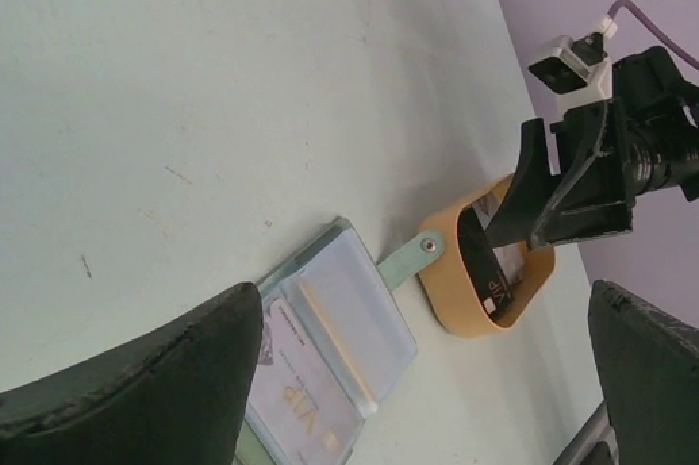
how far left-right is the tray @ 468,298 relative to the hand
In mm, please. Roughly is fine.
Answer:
Right 29 millimetres.
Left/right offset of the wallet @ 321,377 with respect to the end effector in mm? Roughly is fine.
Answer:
Left 56 millimetres.
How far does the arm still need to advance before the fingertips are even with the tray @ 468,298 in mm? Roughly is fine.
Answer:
140 millimetres.
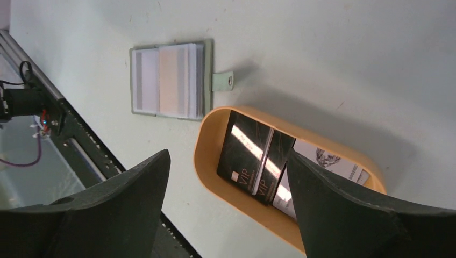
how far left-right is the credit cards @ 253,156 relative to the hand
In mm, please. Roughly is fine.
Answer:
Right 27 millimetres.
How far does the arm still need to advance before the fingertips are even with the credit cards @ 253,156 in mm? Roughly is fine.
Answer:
58 millimetres.
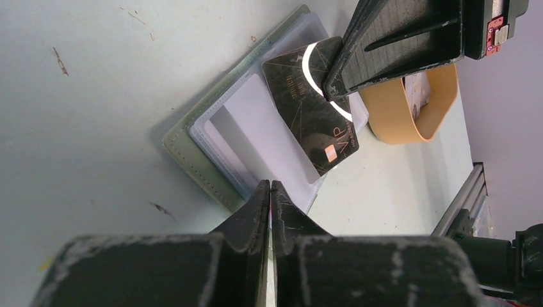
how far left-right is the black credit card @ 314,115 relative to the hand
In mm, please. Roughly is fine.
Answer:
Right 29 millimetres.
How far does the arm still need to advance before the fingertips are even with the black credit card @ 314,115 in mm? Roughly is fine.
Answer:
54 millimetres.
